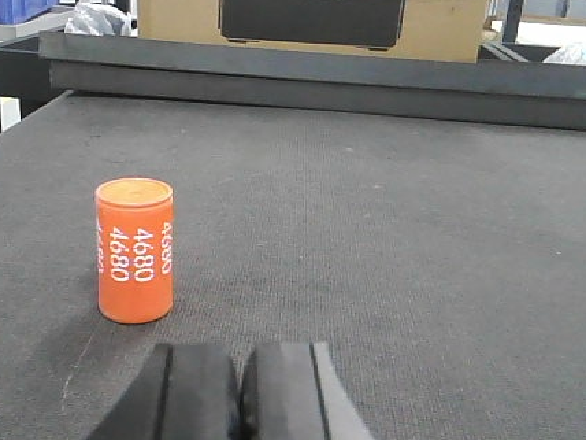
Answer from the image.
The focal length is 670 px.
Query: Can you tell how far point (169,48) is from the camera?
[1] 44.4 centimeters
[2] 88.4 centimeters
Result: [2]
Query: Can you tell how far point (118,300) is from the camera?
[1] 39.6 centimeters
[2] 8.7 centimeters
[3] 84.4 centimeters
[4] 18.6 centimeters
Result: [1]
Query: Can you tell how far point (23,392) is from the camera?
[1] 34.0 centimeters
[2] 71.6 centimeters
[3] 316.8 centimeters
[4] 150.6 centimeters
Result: [1]
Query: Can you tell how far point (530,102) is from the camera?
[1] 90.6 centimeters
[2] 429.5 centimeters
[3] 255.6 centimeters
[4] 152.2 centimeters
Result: [1]
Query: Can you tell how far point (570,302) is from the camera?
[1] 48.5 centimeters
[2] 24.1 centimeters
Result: [1]
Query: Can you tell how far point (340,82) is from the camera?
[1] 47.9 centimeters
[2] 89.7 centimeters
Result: [2]
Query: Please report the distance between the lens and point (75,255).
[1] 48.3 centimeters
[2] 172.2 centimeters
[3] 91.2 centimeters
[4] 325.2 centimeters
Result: [1]
